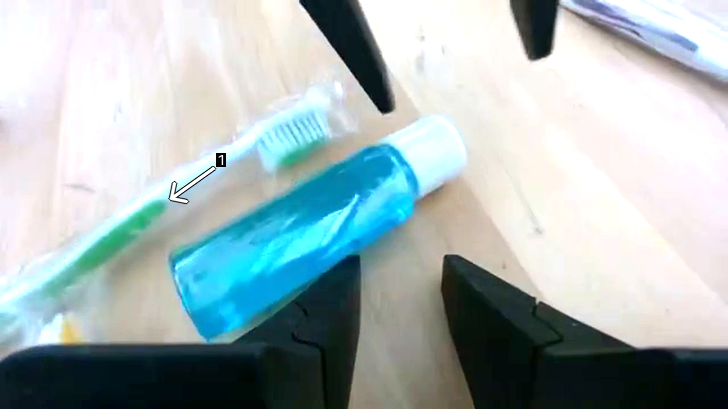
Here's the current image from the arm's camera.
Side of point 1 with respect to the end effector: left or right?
left

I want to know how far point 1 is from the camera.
approx. 12.6 centimeters

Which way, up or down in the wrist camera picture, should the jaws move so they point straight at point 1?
up

